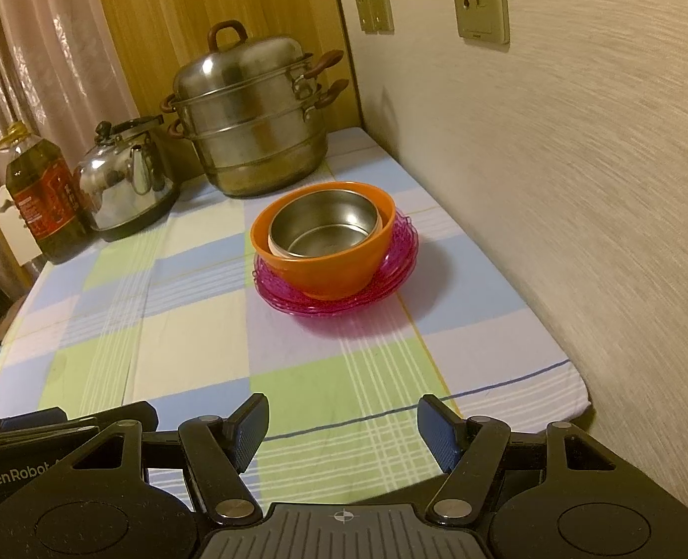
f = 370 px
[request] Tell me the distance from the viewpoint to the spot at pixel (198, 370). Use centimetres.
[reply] 38.1 cm
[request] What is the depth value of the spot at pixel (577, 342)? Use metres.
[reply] 0.291 m
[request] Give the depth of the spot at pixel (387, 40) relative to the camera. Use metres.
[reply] 0.529 m
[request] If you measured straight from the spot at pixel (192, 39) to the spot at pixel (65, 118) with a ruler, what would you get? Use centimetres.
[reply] 122.7 cm
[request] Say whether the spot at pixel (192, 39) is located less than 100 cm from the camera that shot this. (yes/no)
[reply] Yes
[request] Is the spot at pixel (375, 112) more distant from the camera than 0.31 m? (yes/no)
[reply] Yes
